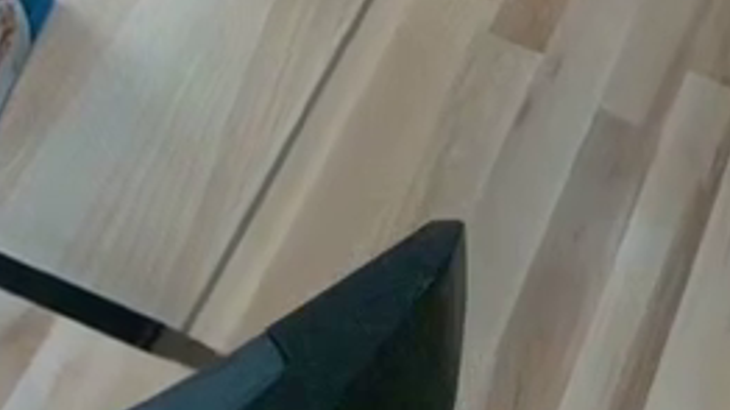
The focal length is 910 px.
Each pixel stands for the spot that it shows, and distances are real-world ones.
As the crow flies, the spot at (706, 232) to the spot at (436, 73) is 7.5 in.
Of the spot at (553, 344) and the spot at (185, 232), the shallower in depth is the spot at (185, 232).
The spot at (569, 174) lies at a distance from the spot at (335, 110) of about 5.7 in.
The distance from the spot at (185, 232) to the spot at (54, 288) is 2.1 in.
